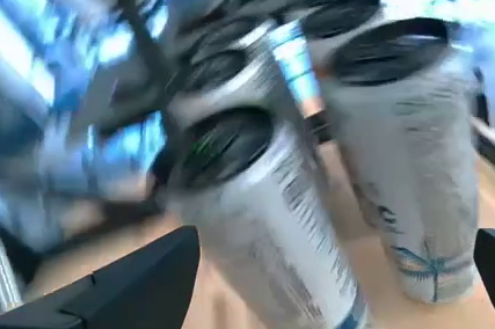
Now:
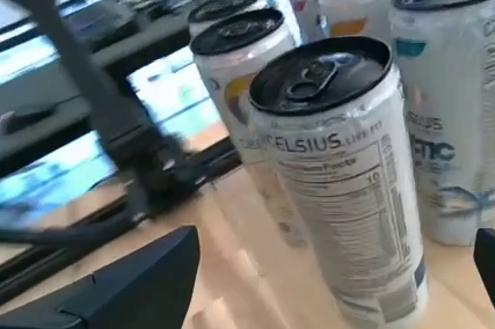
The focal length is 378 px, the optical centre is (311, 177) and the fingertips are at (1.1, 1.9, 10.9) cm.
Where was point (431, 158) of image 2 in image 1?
[380, 218]
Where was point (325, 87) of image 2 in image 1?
[218, 157]
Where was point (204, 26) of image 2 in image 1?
[200, 55]
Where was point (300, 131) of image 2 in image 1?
[198, 206]
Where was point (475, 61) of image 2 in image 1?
[399, 137]
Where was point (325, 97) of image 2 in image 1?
[214, 169]
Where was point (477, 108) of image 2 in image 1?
[410, 179]
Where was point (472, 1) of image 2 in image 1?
[388, 80]
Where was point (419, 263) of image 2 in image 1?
[342, 320]
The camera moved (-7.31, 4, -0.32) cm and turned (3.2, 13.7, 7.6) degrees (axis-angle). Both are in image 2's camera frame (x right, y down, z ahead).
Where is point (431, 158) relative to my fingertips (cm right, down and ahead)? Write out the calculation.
Same point in image 1: (380, 218)
Lens distortion: small
Corrected for the turn = (380, 218) rotated by (-3.2, -13.7, -7.6) degrees = (295, 235)
Shift in x = 295 - 431 = -136 px
Pixels from centre = 295 - 311 = -16 px
Depth = (focal length · move right - pixels from centre · move ahead) / shift = (378 · (-7.31) - (-16) · (-0.32)) / (-136) = (-2763.18 - 5.12) / (-136) = -2768.3 / (-136) = 20.4 cm
Right of the camera = (x - centre x) · depth / focal length = (431 - 311) · 20.4 / 378 = 6.5 cm
Down from the camera = (y - centre y) · depth / focal length = (158 - 177) · 20.4 / 378 = -1.0 cm
Offset = (right, down, depth) - fingertips = (6.5, -1.0, 20.4) - (1.1, 1.9, 10.9) = (5.4, -2.9, 9.5) cm
Would closing now pinch that exact spot? no
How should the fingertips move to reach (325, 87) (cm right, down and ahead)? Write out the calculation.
Same point in image 1: (218, 157)
Lens distortion: small
Corrected for the turn = (218, 157) rotated by (-3.2, -13.7, -7.6) degrees = (114, 197)
Shift in x = 114 - 325 = -211 px
Pixels from centre = 114 - 311 = -197 px
Depth = (focal length · move right - pixels from centre · move ahead) / shift = (378 · (-7.31) - (-197) · (-0.32)) / (-211) = (-2763.18 - 63.04) / (-211) = -2826.22 / (-211) = 13.4 cm
Right of the camera = (x - centre x) · depth / focal length = (325 - 311) · 13.4 / 378 = 0.5 cm
Down from the camera = (y - centre y) · depth / focal length = (87 - 177) · 13.4 / 378 = -3.2 cm
Offset = (right, down, depth) - fingertips = (0.5, -3.2, 13.4) - (1.1, 1.9, 10.9) = (-0.6, -5.1, 2.5) cm
Would closing now pinch that exact spot? no
